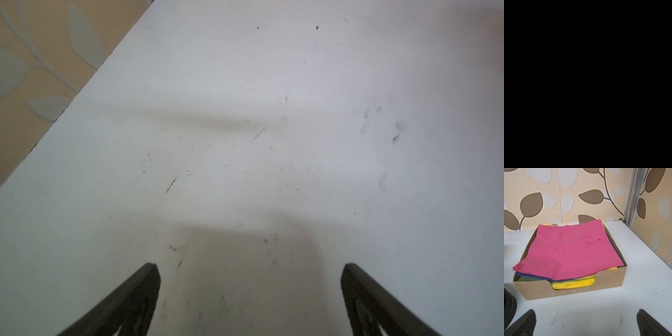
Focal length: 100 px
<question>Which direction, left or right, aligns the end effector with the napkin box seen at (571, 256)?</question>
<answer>Left.</answer>
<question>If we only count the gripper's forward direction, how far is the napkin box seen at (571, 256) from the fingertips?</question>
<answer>That'd be 5.3 inches.</answer>
